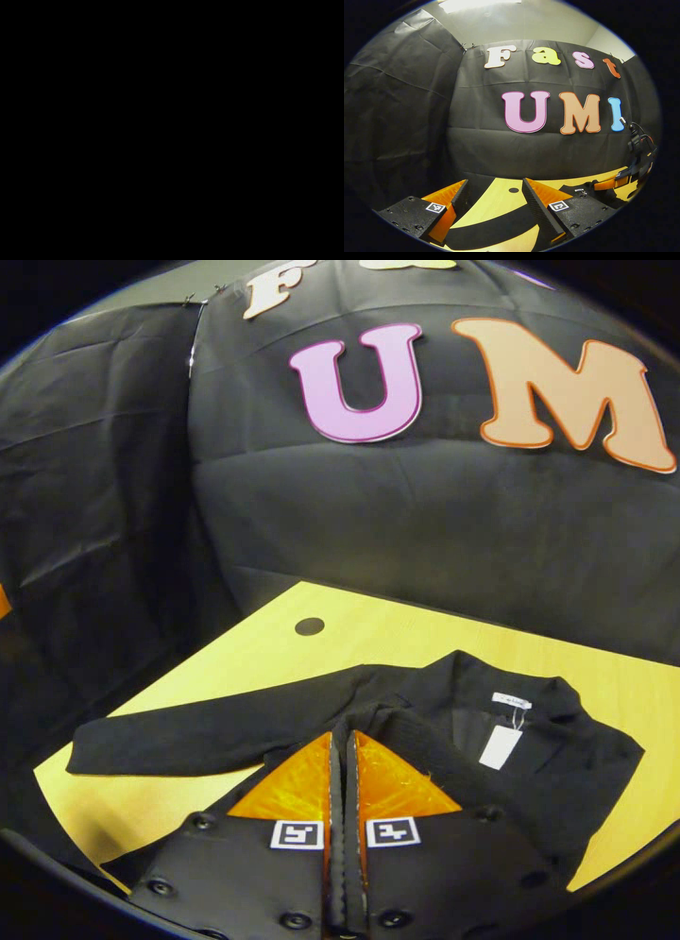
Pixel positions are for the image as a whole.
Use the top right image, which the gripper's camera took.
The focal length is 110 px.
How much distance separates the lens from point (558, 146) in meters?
0.637

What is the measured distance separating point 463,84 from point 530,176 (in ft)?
3.021

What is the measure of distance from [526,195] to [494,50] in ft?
3.633

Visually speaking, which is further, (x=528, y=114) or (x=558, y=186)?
(x=528, y=114)

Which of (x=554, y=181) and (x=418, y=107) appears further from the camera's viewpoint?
(x=554, y=181)

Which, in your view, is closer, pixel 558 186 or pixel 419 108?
pixel 419 108

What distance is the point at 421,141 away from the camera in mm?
433

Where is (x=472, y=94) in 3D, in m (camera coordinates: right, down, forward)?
(-0.289, -0.271, 0.763)

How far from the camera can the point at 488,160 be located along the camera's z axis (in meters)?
0.686

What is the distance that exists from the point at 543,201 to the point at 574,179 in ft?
2.231

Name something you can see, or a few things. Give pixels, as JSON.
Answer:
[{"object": "outstretched sleeve", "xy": [488, 231]}]

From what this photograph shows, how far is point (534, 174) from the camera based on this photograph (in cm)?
65.3

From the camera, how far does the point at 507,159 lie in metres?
0.674

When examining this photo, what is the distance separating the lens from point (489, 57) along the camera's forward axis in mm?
769

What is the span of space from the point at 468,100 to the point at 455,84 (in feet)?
0.769

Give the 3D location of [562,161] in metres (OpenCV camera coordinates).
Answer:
(0.329, 0.248, 0.631)

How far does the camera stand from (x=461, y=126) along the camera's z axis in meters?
0.732

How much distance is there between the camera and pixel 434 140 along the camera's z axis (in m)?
0.563
